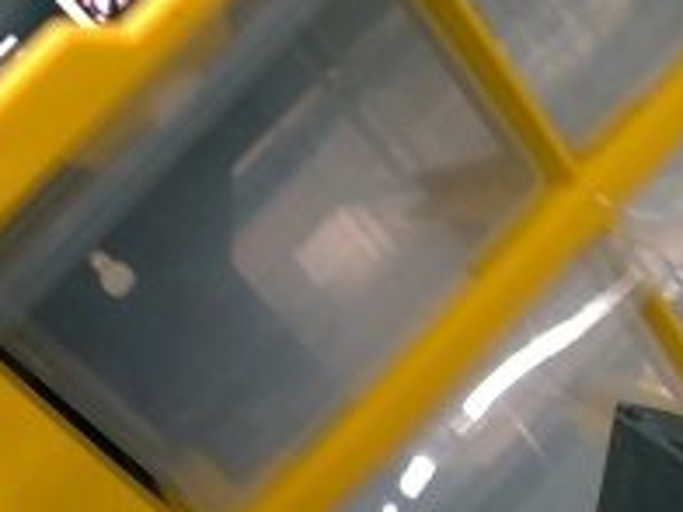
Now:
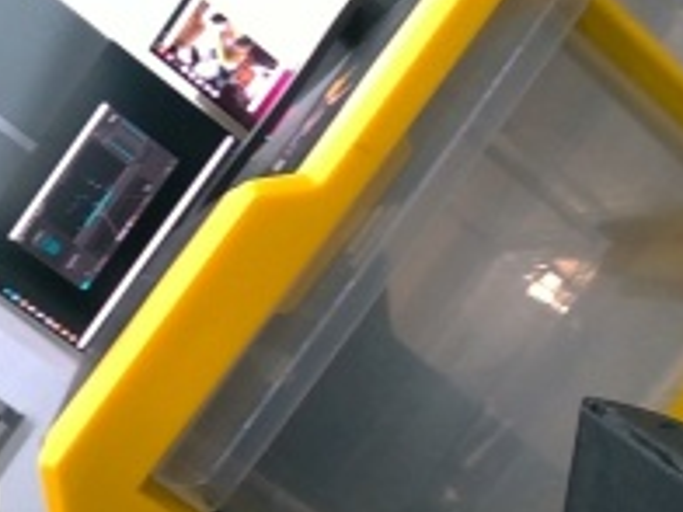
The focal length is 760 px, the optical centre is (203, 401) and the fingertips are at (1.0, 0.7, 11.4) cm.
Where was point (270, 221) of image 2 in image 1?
[78, 62]
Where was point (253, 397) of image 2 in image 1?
[40, 245]
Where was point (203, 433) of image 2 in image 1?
out of view
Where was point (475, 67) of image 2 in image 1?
out of view
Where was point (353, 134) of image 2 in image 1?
out of view
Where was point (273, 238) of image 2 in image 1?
[80, 80]
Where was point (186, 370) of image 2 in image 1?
out of view
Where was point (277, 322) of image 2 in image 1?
[79, 175]
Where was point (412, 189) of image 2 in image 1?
[217, 60]
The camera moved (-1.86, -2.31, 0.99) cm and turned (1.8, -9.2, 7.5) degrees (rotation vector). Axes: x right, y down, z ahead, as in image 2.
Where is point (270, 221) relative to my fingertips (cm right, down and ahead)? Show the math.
Same point in image 1: (78, 62)
Lens distortion: small
Corrected for the turn = (78, 62) rotated by (-1.8, 9.2, -7.5) degrees = (161, 107)
Shift in y = 107 - 221 = -114 px
Pixels from centre = 107 - 401 = -294 px
Depth = (focal length * move down - pixels from centre * move ahead) / shift = (760 * (-2.31) - (-294) * 0.99) / (-114) = (-1755.6 - (-291.06)) / (-114) = -1464.54 / (-114) = 12.8 cm
Right of the camera = (x - centre x) * depth / focal length = (270 - 203) * 12.8 / 760 = 1.1 cm
Down from the camera = (y - centre y) * depth / focal length = (221 - 401) * 12.8 / 760 = -3.0 cm
From the fingertips = (right, down, depth) - fingertips = (1.1, -3.0, 12.8) - (1.0, 0.7, 11.4) = (0.1, -3.7, 1.4) cm
If I closed now, would that point be between the fingertips? no
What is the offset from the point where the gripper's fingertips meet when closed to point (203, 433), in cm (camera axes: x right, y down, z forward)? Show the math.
Same point in image 1: out of view, so can't triangulate
Depth ≈ 13.6 cm
Right of the camera = (x - centre x) * depth / focal length = (203 - 203) * 13.6 / 760 = 0.0 cm
Down from the camera = (y - centre y) * depth / focal length = (433 - 401) * 13.6 / 760 = 0.6 cm
From the fingertips = (right, down, depth) - fingertips = (0.0, 0.6, 13.6) - (1.0, 0.7, 11.4) = (-1.0, -0.1, 2.2) cm
If I closed now, would that point be between the fingertips? no
